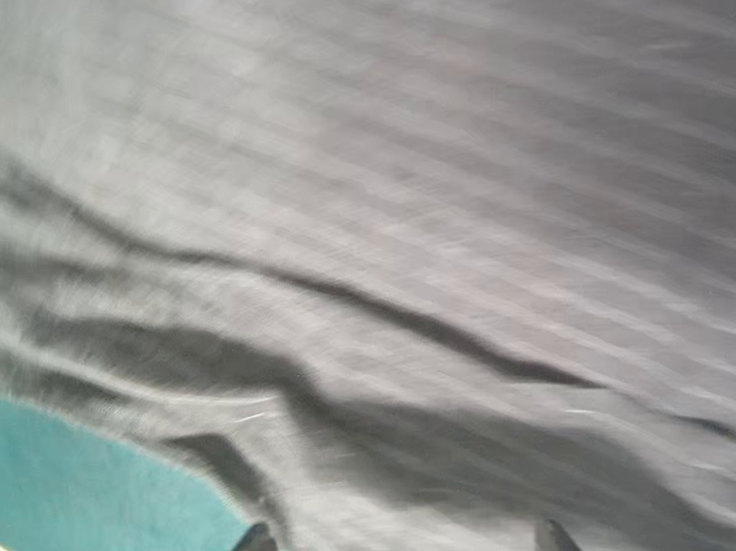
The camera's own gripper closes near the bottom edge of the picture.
how much left or right till im lined up with the cloth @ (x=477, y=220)
A. 3.2 cm to the right
B. 3.2 cm to the left
-> A
I want to know how far the cloth is from the camera.
A. 35.5 cm
B. 171.6 cm
C. 16.2 cm
D. 78.1 cm
-> C
how about the cloth, up or down from the gripper axis in the gripper cam?
A. up
B. down
-> A
